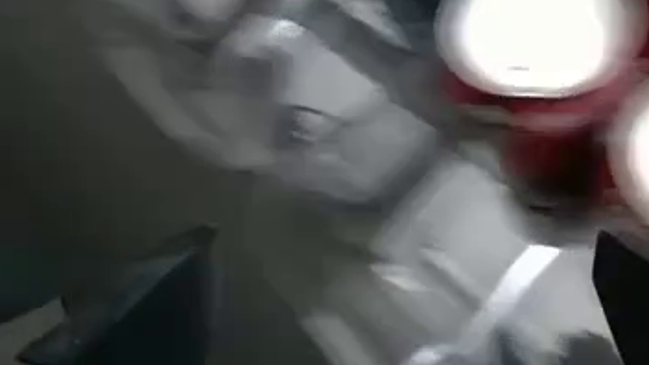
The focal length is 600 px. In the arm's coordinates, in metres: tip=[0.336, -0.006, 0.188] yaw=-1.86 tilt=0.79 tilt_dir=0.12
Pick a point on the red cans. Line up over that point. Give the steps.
Red cans: at (546, 26)
Where the gripper would land: (529, 315)
Offset right in the image ~ 0.027 m
Offset up in the image ~ 0.077 m
Image right, in the arm's axes = (cos(yaw), sin(yaw)) = (cos(-1.86), sin(-1.86)) = (-0.285, -0.958)
Image up, in the arm's axes = (-sin(yaw), cos(yaw)) = (0.958, -0.285)
Move = offset right * image right + offset up * image up = 0.027 * (-0.285, -0.958) + 0.077 * (0.958, -0.285) = (0.066, -0.048) m
Target = tip + move = (0.336, -0.006) + (0.066, -0.048) = (0.402, -0.054) m
Distance to move = sqrt(0.066**2 + (-0.048)**2) = 0.082 m
Already lined up (within 0.02 m)? 0.082 >= 0.02, so no
